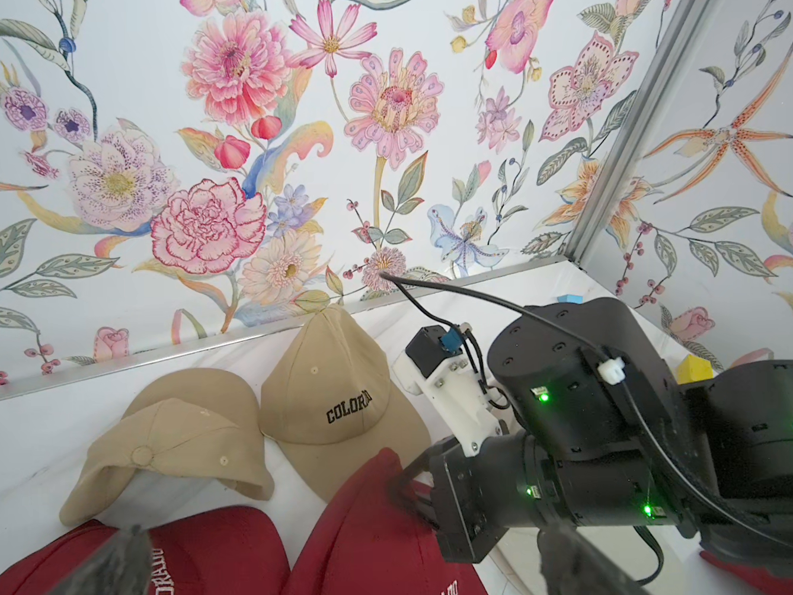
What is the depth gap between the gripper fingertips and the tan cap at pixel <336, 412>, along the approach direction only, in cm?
30.6 centimetres along the approach axis.
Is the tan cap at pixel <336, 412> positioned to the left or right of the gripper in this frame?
Left!
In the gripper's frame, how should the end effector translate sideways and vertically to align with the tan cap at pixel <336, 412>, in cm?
Shift 1.4 centimetres to the left and 20.9 centimetres down.
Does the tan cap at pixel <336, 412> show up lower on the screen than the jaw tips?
No.
